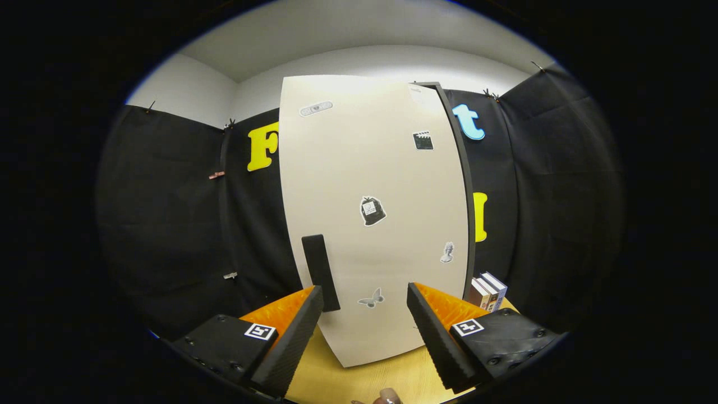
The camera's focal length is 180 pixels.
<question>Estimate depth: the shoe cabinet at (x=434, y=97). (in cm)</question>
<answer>roughly 33.2 cm</answer>
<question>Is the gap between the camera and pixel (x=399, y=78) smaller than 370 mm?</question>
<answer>no</answer>
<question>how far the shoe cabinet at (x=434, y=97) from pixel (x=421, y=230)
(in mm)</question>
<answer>roughly 352 mm</answer>
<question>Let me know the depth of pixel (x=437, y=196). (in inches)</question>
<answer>roughly 12.8 in</answer>
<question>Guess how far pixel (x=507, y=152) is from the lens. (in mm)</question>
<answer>roughly 822 mm</answer>
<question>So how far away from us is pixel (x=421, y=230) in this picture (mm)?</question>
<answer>roughly 314 mm</answer>
